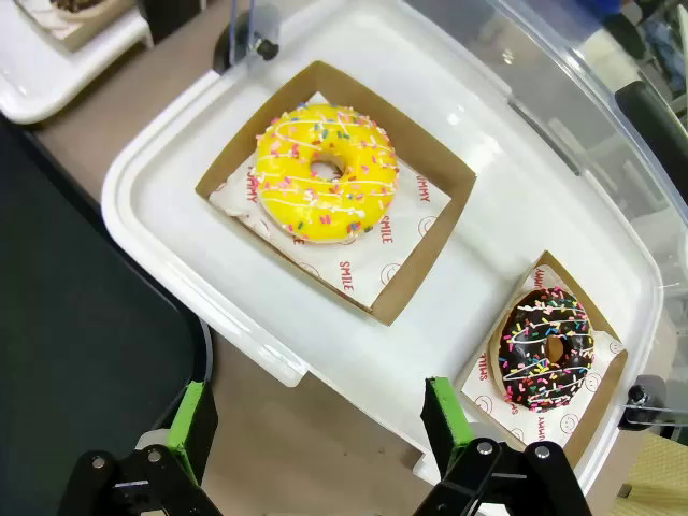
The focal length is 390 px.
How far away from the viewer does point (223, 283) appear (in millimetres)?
236

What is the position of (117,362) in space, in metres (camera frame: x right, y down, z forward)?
(-0.147, 0.063, 0.217)

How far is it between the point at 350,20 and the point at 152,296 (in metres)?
0.279

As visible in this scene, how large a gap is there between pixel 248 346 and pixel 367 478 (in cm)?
12.8

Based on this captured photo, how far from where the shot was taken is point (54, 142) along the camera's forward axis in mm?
225

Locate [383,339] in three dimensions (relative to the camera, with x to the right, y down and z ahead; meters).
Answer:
(0.026, 0.049, 0.257)

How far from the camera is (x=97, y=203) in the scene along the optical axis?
0.222 meters

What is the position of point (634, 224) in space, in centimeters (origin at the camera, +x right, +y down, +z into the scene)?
(29.7, -4.3, 31.8)

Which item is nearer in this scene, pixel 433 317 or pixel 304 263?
pixel 304 263

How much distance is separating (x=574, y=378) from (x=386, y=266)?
16.6 cm

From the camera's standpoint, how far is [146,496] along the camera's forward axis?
0.266 ft

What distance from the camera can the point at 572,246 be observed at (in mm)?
314

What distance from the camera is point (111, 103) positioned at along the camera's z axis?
0.788ft

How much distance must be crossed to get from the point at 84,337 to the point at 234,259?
0.117m

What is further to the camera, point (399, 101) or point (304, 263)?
point (399, 101)

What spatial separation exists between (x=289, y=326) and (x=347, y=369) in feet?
0.154

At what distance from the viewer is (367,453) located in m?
0.248

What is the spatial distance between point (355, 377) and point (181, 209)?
0.517ft

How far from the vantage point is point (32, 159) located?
21.7cm

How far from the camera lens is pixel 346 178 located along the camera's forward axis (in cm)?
23.1

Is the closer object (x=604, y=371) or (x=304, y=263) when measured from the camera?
(x=304, y=263)
